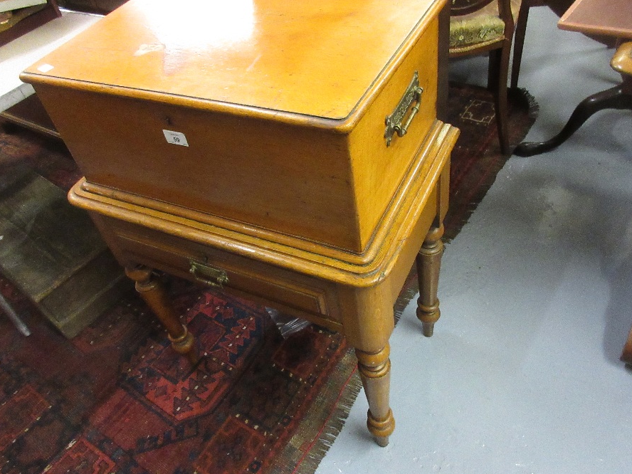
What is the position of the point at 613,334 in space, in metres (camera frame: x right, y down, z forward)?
(0.81, 0.26, 1.40)

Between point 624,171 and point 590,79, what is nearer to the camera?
point 624,171

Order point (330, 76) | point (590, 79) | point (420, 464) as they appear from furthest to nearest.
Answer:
point (590, 79) > point (420, 464) > point (330, 76)

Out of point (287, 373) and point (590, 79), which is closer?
point (287, 373)

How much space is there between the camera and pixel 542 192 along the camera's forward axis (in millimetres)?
1826

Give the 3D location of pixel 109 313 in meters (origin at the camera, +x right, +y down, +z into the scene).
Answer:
(-0.70, 0.26, 1.69)

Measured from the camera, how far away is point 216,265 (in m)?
0.93

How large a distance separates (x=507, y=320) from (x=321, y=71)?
105 cm

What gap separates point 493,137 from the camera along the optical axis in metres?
2.07

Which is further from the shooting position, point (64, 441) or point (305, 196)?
point (64, 441)

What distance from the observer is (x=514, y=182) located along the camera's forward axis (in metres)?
1.88

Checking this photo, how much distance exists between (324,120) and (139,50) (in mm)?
406

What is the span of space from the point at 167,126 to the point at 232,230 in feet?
0.65

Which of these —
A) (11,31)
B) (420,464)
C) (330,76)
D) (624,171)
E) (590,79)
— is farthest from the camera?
(590,79)

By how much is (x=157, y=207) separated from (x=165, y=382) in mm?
747

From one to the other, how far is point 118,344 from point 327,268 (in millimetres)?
1085

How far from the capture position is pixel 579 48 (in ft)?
8.09

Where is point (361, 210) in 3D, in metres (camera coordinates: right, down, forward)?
(0.06, -0.04, 0.71)

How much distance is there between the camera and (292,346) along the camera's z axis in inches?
58.7

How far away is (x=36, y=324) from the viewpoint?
5.55ft

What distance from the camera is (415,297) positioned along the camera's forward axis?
1.57m

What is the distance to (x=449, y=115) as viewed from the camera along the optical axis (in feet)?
7.20

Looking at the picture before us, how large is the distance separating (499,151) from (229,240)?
151 centimetres
